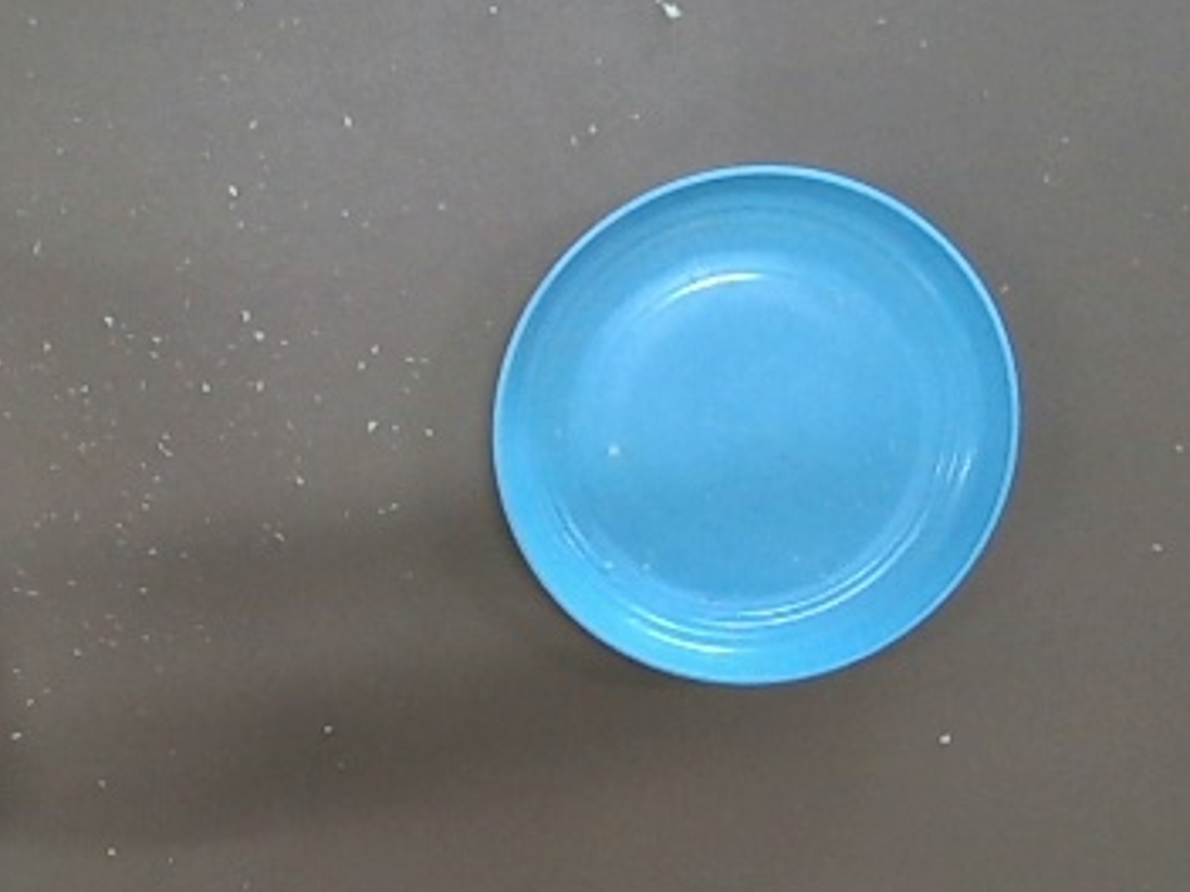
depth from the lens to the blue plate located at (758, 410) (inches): 20.1
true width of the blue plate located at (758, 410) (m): 0.197
